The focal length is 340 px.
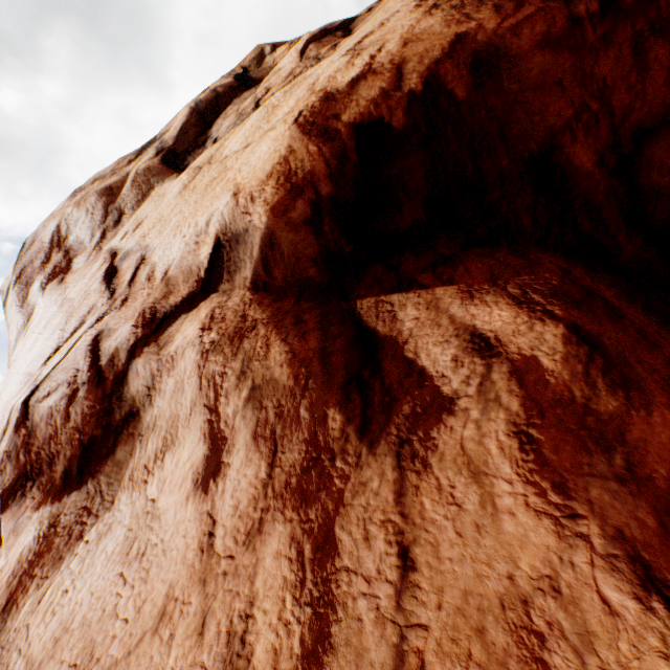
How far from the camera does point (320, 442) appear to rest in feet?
7.84

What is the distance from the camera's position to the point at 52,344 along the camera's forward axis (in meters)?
5.21

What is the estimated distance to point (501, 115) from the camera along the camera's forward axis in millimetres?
3273

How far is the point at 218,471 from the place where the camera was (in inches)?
103

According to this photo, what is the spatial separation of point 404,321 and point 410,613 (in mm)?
1901

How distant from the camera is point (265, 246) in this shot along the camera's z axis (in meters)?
3.33

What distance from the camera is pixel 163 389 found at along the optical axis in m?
3.37

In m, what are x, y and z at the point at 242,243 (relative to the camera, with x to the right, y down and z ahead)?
(-0.96, -0.95, 3.46)

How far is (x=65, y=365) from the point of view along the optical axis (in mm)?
4172

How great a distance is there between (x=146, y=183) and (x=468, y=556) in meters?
8.74

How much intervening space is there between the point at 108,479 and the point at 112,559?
0.86 m

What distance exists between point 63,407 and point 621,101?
6.59 m

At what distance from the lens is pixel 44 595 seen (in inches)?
113

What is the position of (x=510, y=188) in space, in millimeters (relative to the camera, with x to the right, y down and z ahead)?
(1751, -1459, 3346)

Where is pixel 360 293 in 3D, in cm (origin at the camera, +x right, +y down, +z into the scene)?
(24, -39, 319)

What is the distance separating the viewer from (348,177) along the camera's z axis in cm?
339

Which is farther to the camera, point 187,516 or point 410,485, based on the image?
point 187,516

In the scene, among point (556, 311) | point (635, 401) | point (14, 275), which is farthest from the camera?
point (14, 275)

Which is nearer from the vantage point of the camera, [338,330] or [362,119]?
[338,330]

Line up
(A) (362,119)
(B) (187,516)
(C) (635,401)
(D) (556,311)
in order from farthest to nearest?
(A) (362,119)
(B) (187,516)
(D) (556,311)
(C) (635,401)

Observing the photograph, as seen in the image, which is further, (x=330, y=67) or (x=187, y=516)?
(x=330, y=67)

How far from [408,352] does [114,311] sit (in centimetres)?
402

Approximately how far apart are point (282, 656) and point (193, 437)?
171 centimetres
